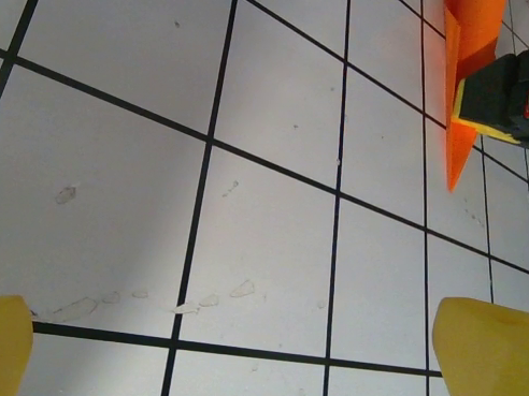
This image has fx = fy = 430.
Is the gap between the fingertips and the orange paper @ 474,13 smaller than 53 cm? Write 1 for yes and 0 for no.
1

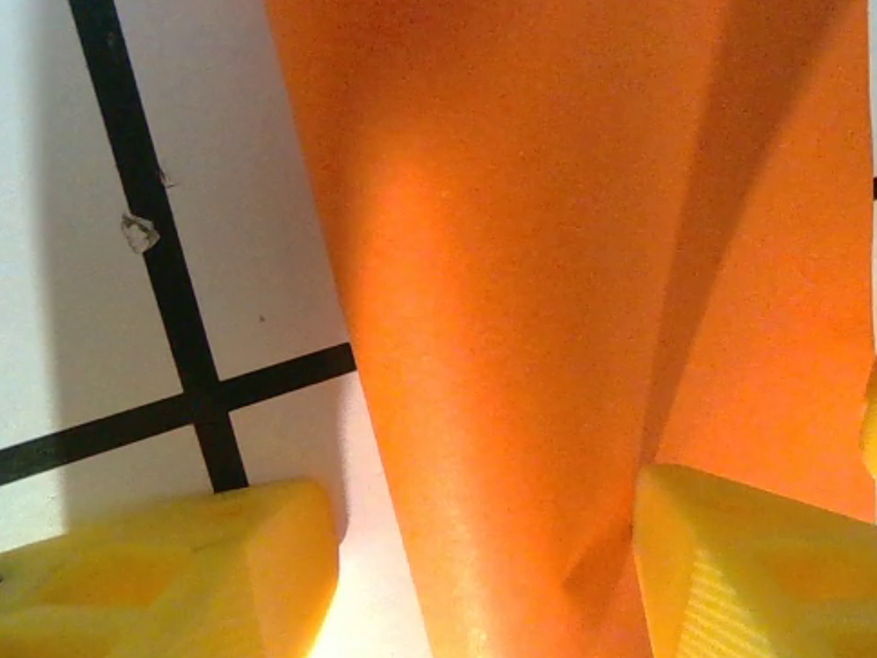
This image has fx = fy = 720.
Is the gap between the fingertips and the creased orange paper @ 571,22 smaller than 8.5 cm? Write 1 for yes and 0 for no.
1

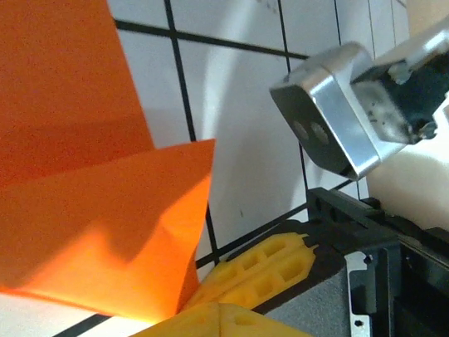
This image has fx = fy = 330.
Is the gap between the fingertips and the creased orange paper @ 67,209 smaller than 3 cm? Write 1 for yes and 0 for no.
0

